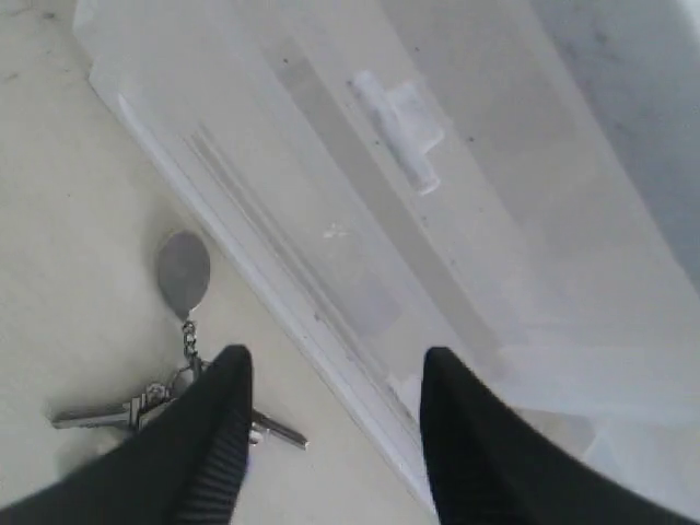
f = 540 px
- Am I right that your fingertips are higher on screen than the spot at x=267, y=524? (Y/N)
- Y.
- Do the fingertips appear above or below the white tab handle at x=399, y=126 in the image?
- Below.
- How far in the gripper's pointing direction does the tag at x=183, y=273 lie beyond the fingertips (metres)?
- 0.141 m.
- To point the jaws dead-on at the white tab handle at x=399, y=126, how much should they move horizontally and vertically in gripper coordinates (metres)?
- Right 0.012 m and up 0.055 m.
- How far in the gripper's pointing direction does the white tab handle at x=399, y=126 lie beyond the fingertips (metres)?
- 0.014 m.
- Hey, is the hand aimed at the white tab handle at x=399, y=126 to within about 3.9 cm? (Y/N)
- N.
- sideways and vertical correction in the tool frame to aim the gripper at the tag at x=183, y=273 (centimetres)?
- Left 7.8 cm and down 3.5 cm.
